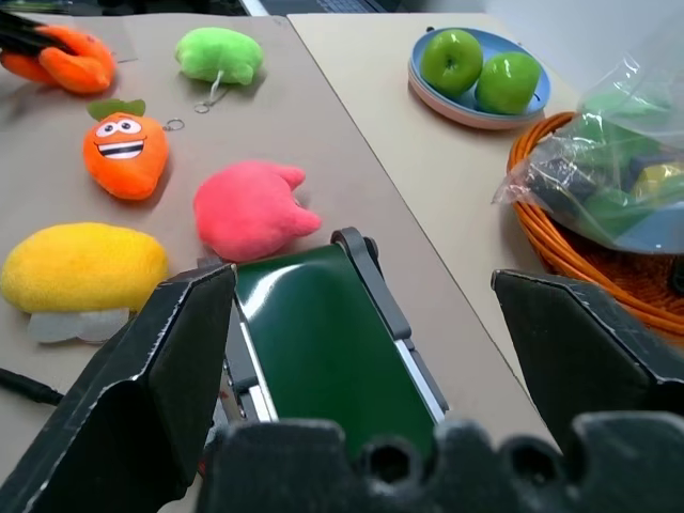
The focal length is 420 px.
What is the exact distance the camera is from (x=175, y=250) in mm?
339

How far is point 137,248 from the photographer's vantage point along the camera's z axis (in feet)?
0.962

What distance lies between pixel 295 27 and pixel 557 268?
1.650 feet

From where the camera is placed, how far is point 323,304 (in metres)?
0.267

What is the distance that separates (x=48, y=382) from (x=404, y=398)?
0.720 feet

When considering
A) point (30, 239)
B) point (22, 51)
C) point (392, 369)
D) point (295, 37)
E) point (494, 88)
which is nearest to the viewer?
point (392, 369)

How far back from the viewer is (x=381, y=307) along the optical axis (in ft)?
0.885

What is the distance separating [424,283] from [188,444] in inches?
12.37

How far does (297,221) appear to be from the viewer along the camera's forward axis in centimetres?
33.8

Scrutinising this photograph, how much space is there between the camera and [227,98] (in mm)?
480

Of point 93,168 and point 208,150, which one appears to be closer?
point 93,168

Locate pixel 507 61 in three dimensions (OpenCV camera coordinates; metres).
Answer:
(0.196, -0.222, 0.480)

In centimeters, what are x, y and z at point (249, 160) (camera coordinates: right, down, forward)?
(-8.7, -9.5, 42.4)

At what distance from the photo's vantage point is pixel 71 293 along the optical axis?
26.8 cm

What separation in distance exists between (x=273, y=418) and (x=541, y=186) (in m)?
0.277

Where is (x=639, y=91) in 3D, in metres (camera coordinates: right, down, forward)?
(0.242, -0.131, 0.333)

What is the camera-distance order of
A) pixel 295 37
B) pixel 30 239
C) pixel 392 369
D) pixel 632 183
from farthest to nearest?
pixel 295 37 → pixel 632 183 → pixel 30 239 → pixel 392 369

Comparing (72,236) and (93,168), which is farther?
(93,168)

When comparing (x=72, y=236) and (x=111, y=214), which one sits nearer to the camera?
(x=72, y=236)

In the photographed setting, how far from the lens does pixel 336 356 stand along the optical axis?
0.804 feet

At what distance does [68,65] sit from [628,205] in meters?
0.519

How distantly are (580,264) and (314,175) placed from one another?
25.1 cm

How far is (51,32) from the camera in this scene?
410 mm
